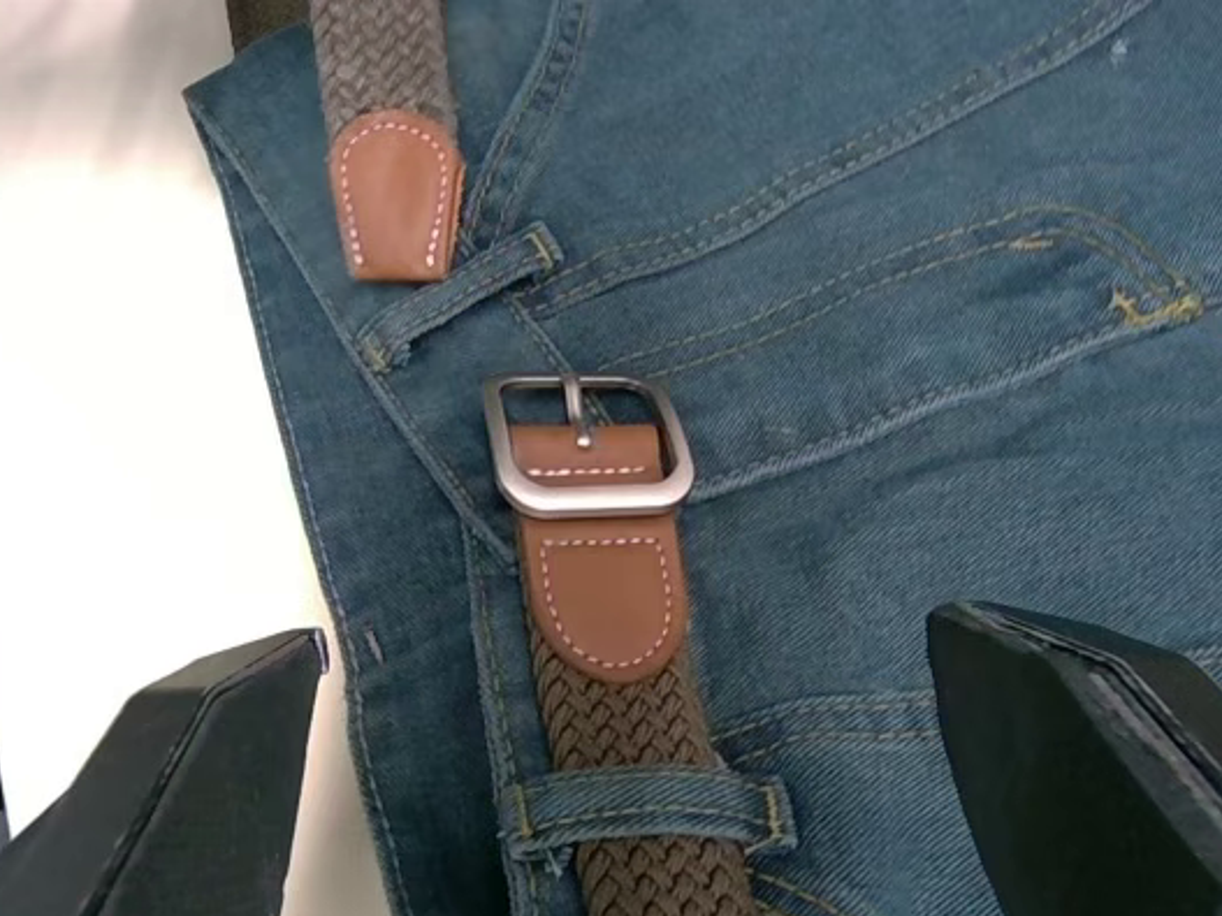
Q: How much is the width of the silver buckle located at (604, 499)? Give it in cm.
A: 4.1 cm
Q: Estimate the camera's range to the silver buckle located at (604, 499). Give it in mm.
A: 185 mm
